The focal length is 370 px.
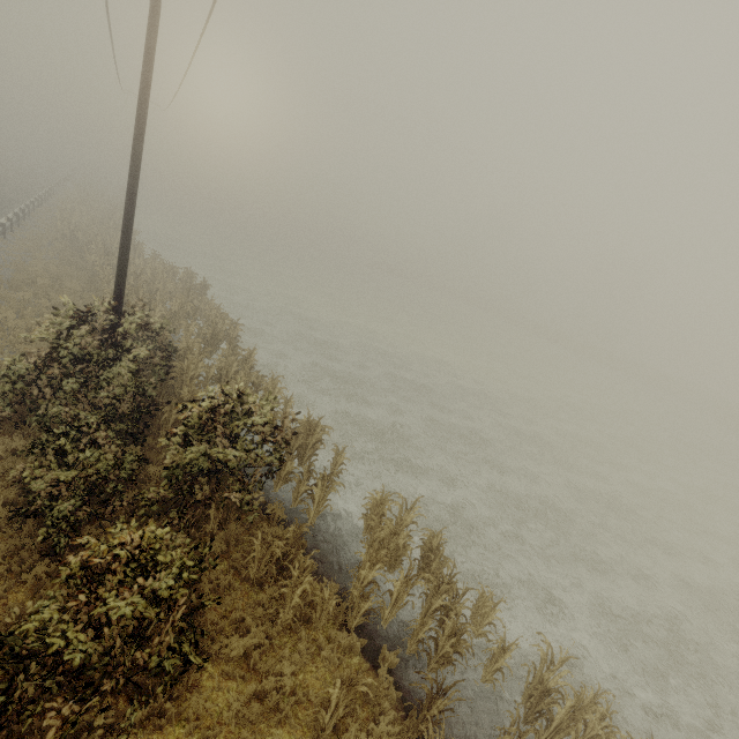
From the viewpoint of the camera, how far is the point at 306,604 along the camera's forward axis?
8000mm

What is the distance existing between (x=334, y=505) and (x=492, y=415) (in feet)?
46.7

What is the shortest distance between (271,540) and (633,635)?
1085cm

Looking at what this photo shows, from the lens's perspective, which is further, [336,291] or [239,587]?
[336,291]

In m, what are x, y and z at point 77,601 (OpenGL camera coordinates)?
(-3.78, -3.00, -4.79)

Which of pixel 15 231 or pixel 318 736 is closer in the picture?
pixel 318 736

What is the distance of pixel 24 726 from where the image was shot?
5.06 m

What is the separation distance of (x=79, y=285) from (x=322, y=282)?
29.7 meters

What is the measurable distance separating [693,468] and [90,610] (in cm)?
3391

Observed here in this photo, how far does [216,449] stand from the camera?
8195mm

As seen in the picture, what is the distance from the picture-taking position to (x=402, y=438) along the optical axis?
16.6 meters

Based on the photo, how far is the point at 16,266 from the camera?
59.8ft

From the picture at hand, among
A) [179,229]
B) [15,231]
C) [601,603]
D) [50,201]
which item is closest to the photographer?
[601,603]

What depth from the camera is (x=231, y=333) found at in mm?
18359

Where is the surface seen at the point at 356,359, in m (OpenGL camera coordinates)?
(-0.86, 0.63, -23.88)

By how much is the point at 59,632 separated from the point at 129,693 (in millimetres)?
2245

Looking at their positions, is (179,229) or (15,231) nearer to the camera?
(15,231)

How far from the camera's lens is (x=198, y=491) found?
26.0 ft

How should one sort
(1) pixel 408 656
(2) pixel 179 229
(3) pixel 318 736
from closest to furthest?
(3) pixel 318 736 → (1) pixel 408 656 → (2) pixel 179 229

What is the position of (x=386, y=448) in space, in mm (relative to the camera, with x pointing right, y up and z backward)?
(700, -3305, -15438)

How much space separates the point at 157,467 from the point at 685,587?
18.4 m

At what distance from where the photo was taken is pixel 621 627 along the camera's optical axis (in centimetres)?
1077
